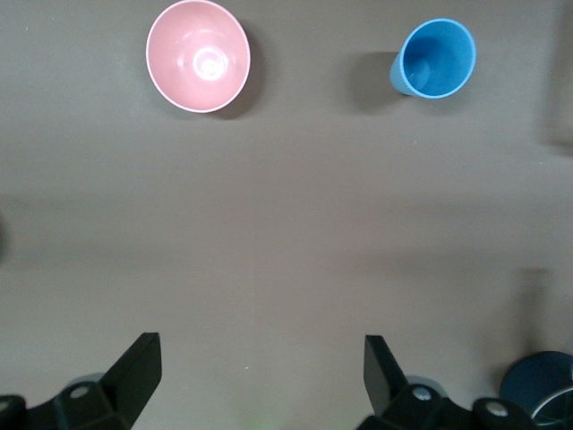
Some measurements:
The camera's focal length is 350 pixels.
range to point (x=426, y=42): 433 millimetres.
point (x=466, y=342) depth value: 581 millimetres.
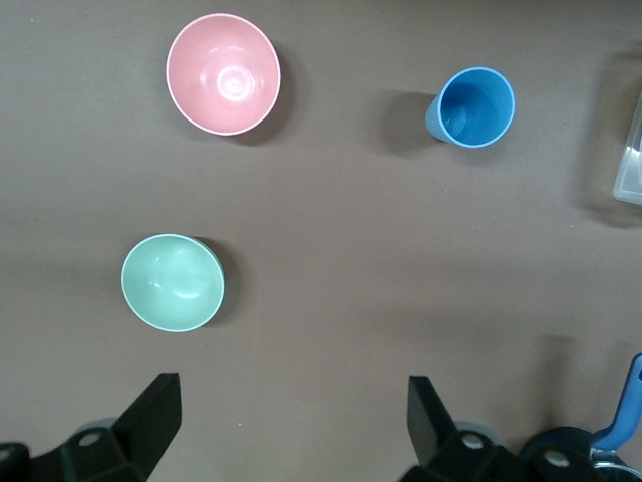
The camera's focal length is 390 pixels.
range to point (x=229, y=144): 526 millimetres.
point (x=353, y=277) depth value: 561 millimetres.
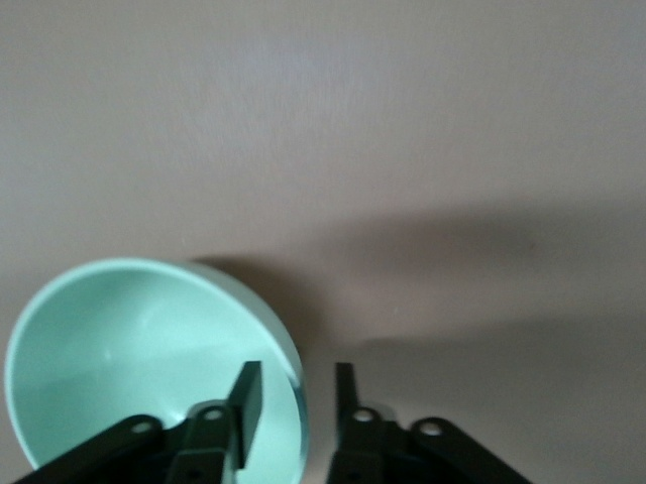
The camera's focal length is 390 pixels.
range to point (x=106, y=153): 212 millimetres.
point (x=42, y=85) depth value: 211 millimetres.
